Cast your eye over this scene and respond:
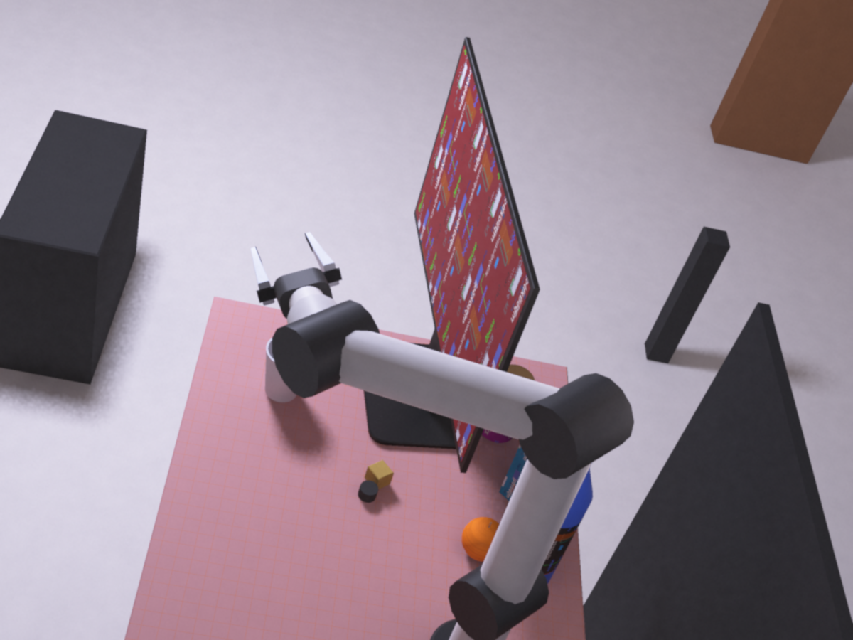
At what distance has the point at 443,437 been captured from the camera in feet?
5.997

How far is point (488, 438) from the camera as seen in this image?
1851 millimetres

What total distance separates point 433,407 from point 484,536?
1.482 ft

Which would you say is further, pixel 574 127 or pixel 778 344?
pixel 574 127

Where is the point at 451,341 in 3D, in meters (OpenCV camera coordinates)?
(0.036, 0.031, 1.694)

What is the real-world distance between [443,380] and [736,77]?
3448mm

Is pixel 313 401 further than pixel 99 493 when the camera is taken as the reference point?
No

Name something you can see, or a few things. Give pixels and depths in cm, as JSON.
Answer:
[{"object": "cube", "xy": [379, 473], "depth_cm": 172.3}]

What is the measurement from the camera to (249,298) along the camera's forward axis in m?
3.268

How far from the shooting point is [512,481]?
5.760 feet

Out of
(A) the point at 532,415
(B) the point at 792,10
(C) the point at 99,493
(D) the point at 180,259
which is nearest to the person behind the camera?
(A) the point at 532,415

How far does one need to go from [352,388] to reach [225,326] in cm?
23.2

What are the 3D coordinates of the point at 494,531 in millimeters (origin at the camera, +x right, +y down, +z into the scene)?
(95, 296, 1659)

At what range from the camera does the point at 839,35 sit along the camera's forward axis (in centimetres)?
414.4

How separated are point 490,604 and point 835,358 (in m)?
2.606

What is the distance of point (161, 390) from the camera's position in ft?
9.692

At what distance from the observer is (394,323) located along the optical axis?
333.1 cm

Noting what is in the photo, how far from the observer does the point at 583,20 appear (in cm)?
494.1
